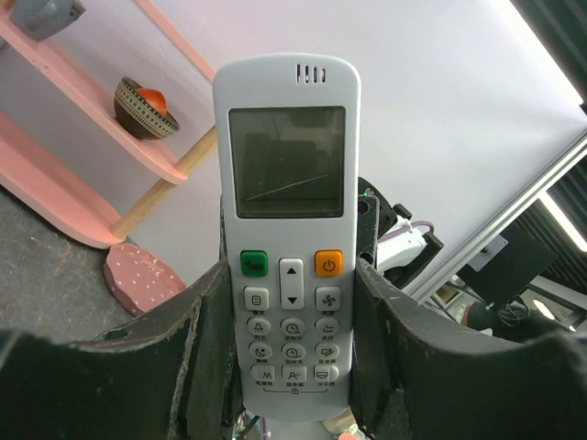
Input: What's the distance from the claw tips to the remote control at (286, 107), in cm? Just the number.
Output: 6.6
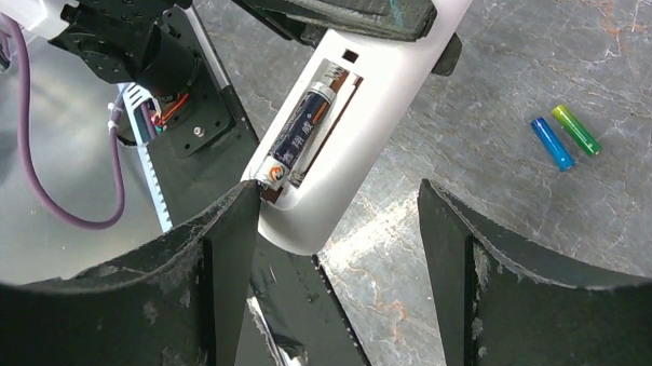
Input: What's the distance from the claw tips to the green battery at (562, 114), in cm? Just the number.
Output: 23.2
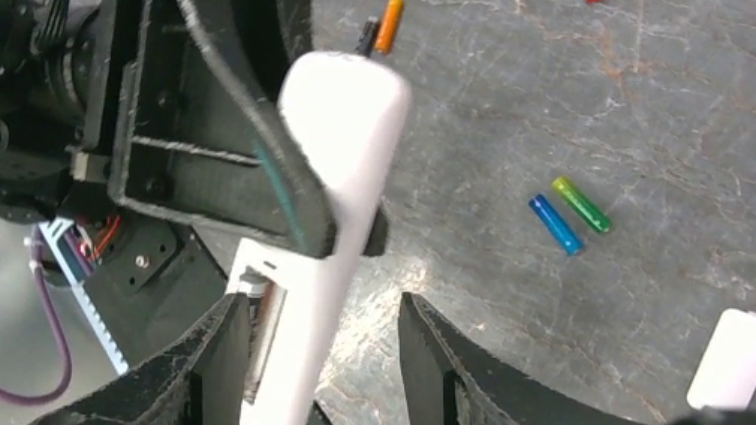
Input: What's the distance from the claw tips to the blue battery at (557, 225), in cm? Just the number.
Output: 25.8
